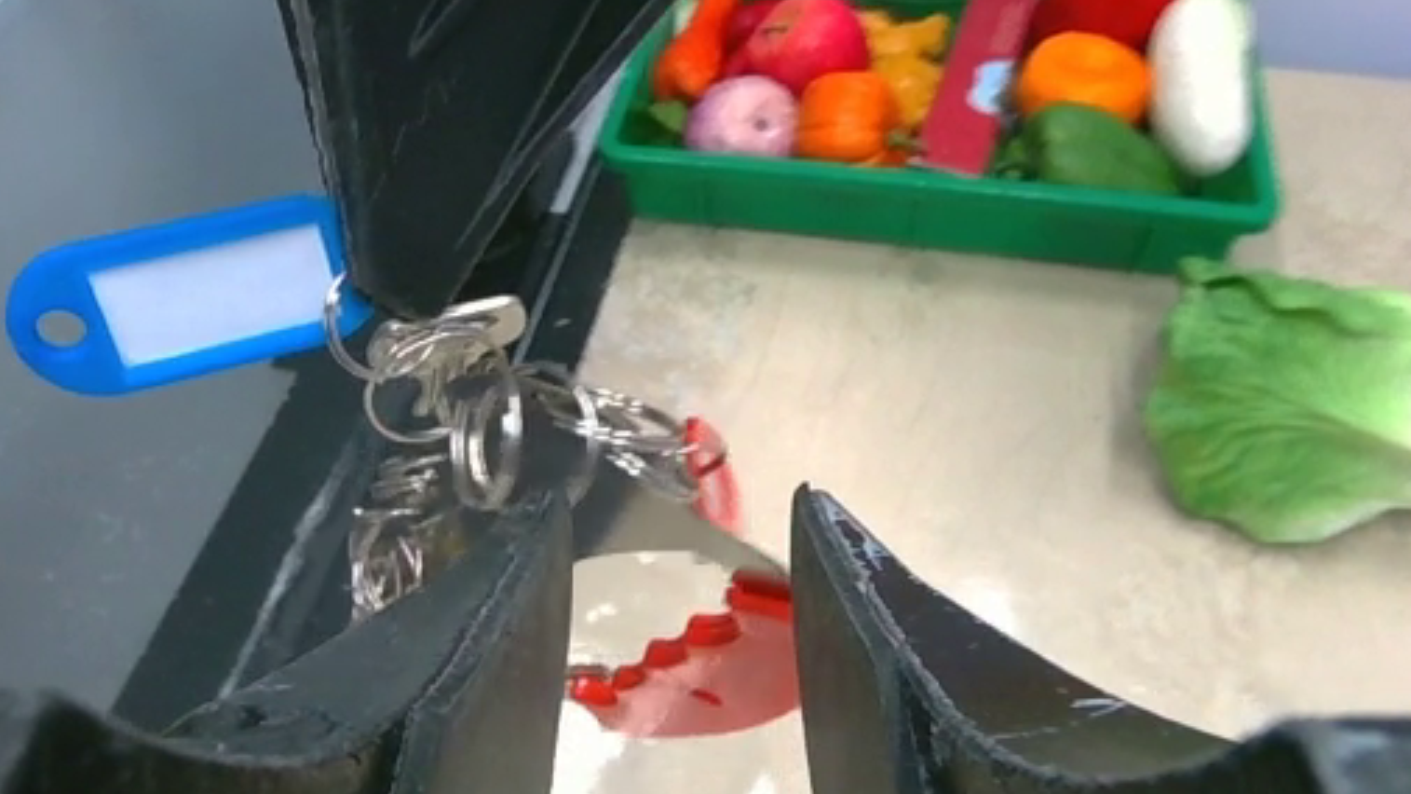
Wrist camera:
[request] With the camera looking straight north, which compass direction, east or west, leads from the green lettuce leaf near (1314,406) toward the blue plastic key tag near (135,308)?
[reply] West.
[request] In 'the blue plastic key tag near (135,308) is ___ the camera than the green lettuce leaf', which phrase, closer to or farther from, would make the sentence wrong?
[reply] Farther from.
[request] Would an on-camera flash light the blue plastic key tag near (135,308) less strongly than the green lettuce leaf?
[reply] No.
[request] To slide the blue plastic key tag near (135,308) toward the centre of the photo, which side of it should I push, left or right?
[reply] Left.
